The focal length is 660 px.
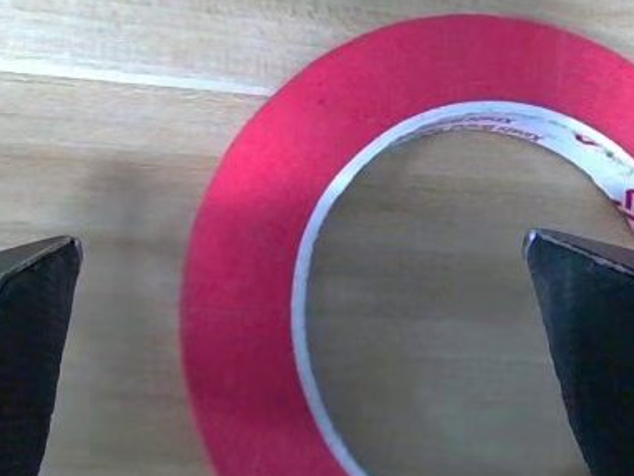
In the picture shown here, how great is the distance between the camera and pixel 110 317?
4.42 inches

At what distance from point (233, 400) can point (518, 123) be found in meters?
0.080

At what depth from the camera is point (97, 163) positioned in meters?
0.118

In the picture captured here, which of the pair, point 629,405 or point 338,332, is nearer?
point 629,405

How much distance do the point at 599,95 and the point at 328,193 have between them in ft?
0.210

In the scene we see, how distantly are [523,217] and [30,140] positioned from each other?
0.324 ft

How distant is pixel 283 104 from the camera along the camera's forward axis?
0.125m

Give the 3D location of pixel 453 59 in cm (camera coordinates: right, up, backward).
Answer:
(2.7, 3.6, -13.6)

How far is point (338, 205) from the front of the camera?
129 millimetres

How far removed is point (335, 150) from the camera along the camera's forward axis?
125 millimetres

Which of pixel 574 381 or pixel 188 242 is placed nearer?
pixel 574 381

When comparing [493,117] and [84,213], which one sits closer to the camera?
[84,213]

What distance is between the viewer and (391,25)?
0.441ft

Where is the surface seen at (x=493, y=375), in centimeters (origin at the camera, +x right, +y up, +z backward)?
(3.3, -2.6, -13.1)

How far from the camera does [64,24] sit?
0.122 m

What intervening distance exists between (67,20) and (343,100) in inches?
2.21

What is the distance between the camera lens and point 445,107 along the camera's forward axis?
0.133 meters
